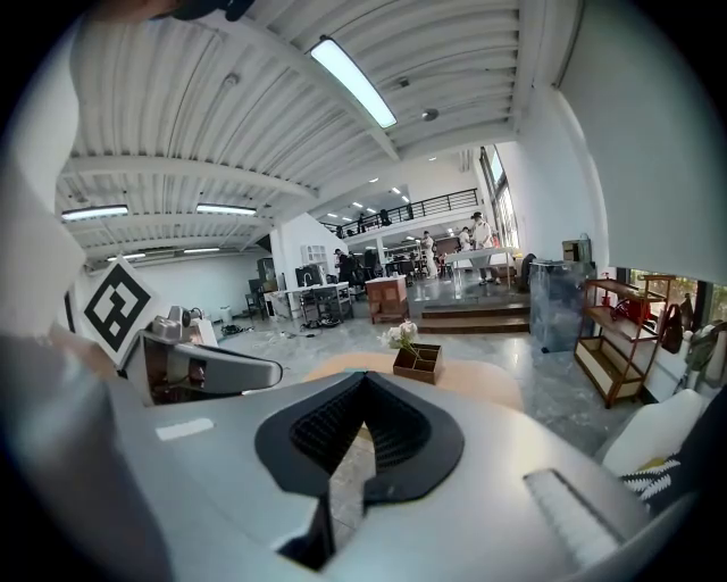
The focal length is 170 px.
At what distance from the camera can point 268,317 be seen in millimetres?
4594

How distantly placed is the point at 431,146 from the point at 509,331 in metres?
2.769

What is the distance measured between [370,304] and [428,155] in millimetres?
2612

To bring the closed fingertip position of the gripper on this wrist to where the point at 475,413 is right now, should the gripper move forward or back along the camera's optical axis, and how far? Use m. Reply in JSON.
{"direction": "back", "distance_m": 0.051}

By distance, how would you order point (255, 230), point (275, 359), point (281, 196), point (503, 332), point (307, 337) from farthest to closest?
point (255, 230), point (281, 196), point (307, 337), point (275, 359), point (503, 332)

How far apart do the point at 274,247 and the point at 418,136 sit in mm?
4302

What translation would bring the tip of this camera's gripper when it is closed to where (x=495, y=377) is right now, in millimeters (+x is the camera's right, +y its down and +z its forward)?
(545, 324, 450)

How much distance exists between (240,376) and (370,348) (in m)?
2.059

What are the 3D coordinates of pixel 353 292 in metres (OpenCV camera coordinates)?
(-0.287, 0.134, 4.022)

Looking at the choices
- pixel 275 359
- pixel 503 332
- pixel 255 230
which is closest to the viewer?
pixel 503 332

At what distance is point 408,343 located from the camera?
732mm

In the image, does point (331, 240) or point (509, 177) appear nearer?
point (509, 177)

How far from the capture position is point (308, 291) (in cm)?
393.3

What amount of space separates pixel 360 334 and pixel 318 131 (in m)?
2.905

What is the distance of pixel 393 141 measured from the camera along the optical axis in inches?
82.93

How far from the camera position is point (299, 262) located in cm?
455.1

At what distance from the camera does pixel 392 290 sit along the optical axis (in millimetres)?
2665

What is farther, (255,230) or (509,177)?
(255,230)

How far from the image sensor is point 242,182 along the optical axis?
6.860 ft

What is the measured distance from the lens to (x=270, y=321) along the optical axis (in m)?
4.253

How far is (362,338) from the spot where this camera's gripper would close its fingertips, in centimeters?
238.1

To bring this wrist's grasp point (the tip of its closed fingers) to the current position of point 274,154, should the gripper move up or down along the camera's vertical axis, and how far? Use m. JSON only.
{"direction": "up", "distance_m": 1.976}

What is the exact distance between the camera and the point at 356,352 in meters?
1.053

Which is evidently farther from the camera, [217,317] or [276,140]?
[217,317]

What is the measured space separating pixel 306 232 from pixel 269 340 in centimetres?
320.1

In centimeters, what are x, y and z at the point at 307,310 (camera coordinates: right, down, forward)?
(-143.6, 58.4, 402.2)

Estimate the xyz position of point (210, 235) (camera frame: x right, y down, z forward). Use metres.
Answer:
(-4.566, -1.507, 3.875)
